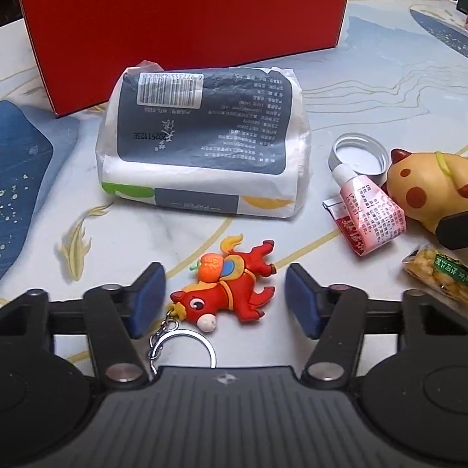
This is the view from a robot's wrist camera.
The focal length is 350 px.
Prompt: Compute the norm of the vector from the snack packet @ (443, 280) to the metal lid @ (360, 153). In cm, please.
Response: 10.6 centimetres

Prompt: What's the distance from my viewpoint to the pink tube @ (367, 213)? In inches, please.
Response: 6.5 inches

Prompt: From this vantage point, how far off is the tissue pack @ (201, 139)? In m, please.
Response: 0.183 metres

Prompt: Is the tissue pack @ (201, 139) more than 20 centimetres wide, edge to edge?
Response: No

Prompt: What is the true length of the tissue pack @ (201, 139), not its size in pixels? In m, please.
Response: 0.118 metres

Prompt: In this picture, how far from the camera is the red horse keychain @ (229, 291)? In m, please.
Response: 0.150 metres

